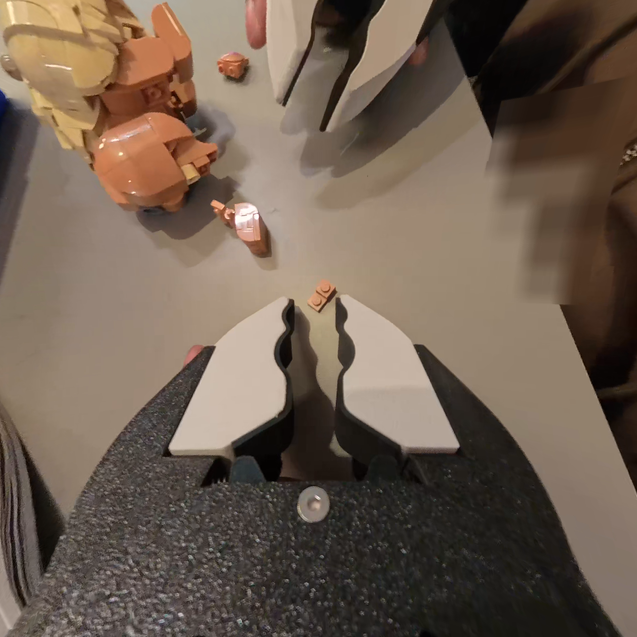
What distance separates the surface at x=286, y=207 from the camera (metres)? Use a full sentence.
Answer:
From the look of it, the surface at x=286, y=207 is 0.165 meters from the camera.
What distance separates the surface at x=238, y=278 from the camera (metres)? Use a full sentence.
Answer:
From the look of it, the surface at x=238, y=278 is 0.158 meters from the camera.
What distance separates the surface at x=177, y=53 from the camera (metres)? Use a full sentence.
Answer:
From the look of it, the surface at x=177, y=53 is 0.136 meters from the camera.
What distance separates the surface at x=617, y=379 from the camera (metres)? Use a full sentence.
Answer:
From the look of it, the surface at x=617, y=379 is 0.140 meters from the camera.
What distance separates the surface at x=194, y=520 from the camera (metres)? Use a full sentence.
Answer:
From the look of it, the surface at x=194, y=520 is 0.047 meters from the camera.
